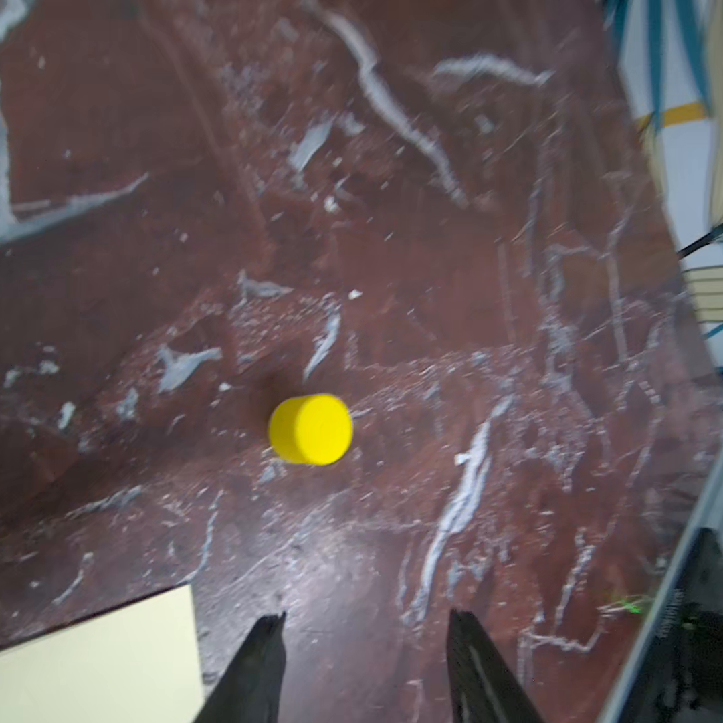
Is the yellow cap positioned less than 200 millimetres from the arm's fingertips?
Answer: yes
